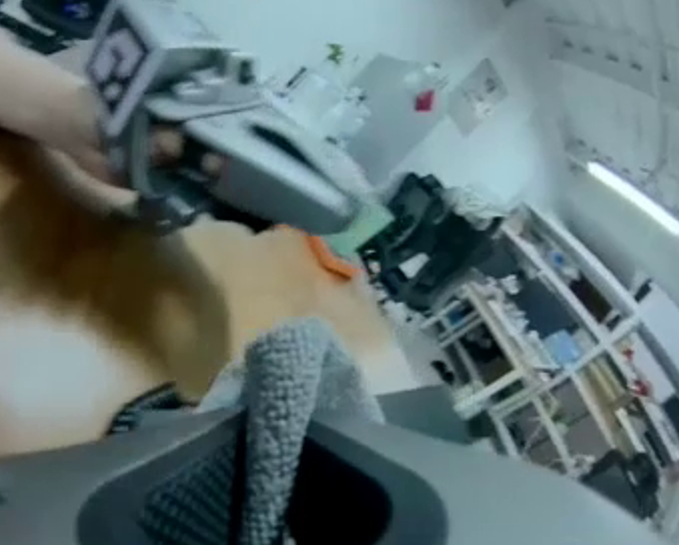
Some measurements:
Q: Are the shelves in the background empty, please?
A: No, they hold many items.
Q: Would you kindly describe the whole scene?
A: The view is a tilted, slightly blurry look at an indoor workspace, with a grey gripper in the foreground and a hand holding another grey device above a light wooden surface. A textured grey item sits at the near gripper, and an orange object is visible on the surface beyond it. In the background there are white walls, a dark chair and shelves filled with assorted items.
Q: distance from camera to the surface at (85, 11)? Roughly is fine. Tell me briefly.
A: Around 39 in.
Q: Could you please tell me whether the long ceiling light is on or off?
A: It is on.
